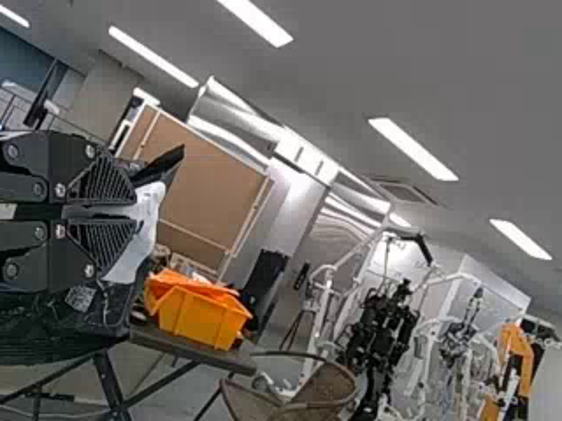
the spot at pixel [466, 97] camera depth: 3.00m
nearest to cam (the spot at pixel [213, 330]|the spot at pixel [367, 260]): the spot at pixel [213, 330]
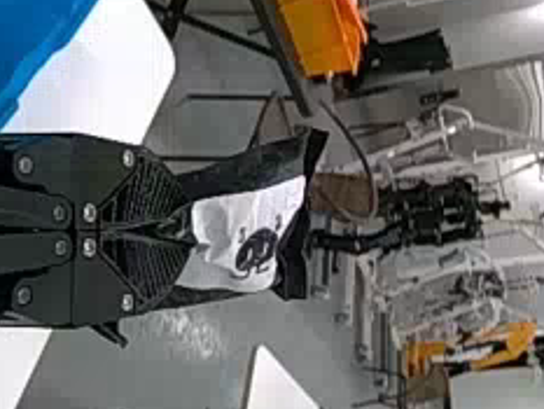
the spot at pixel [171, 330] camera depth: 2.05m
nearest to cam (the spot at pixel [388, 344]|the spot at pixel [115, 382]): the spot at pixel [115, 382]
